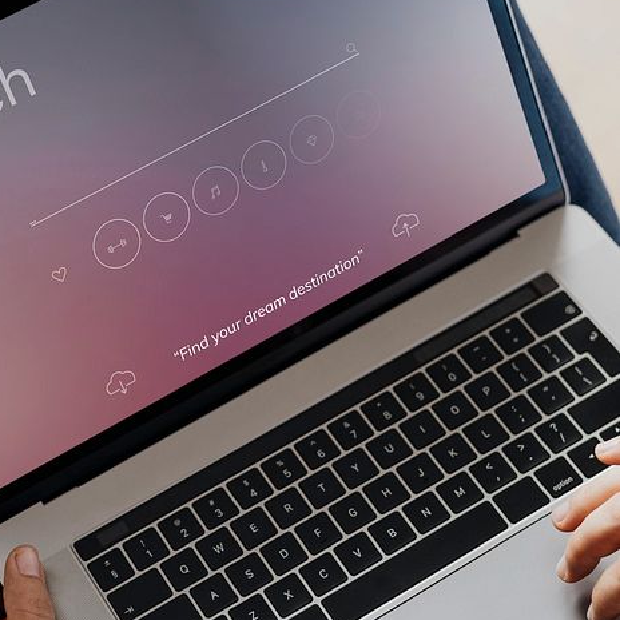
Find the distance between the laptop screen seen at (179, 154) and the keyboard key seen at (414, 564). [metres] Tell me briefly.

The distance is about 0.228 m.

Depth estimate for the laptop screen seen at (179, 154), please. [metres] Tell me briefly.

Depth: 0.845 m.

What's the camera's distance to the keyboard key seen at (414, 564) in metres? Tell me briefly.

Close to 0.854 m.

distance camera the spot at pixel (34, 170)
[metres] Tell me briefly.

Maybe 0.825 m.

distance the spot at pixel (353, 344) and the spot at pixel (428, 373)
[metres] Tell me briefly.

The distance is about 0.041 m.

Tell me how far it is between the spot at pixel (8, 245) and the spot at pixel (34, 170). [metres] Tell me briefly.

About 0.037 m, straight-line.

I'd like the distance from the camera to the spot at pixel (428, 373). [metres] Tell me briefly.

I'd estimate 0.892 m.

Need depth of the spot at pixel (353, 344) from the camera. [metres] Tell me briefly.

Roughly 0.901 m from the viewpoint.

